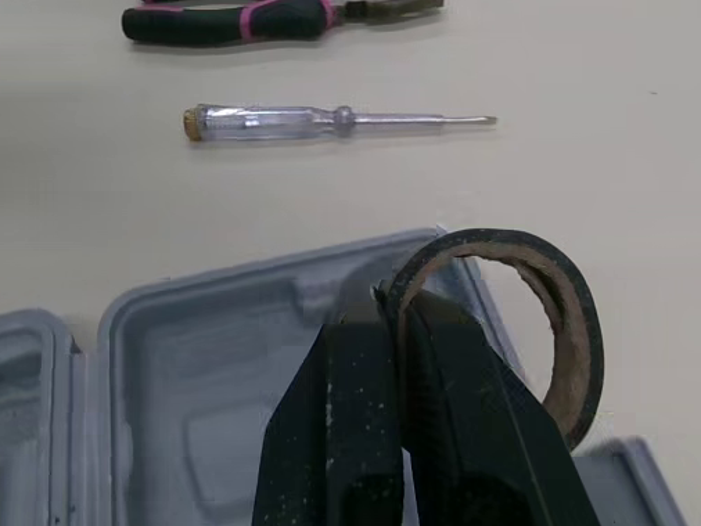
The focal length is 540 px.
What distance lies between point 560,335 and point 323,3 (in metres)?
0.221

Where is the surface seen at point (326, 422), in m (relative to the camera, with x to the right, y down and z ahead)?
(-0.003, 0.019, 0.062)

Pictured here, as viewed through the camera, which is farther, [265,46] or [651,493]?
[265,46]

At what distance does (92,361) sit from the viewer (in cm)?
16.0

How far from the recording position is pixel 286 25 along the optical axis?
255 millimetres

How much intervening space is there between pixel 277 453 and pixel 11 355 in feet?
0.451

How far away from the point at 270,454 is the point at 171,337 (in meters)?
0.122

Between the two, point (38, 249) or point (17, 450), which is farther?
point (38, 249)

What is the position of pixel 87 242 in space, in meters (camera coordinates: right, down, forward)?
(-0.100, -0.008, 0.203)

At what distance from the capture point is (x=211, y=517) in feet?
0.472

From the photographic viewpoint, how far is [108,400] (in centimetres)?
15.3

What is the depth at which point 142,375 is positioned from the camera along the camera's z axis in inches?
6.49

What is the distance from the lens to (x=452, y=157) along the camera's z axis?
0.222m

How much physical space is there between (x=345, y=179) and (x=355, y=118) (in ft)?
0.095

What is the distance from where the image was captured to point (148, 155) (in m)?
0.227

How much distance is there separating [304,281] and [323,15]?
14.7cm

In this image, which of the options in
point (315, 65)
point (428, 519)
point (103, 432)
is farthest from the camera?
point (315, 65)

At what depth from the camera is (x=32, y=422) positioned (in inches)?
6.20

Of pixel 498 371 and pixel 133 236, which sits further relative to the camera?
pixel 133 236

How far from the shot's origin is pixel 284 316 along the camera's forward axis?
0.177 m

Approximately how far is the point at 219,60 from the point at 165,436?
18.1 centimetres

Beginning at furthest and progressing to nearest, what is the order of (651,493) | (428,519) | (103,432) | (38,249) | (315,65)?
(315,65), (38,249), (103,432), (651,493), (428,519)

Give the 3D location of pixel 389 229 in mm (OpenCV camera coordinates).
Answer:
(15, -13, 204)
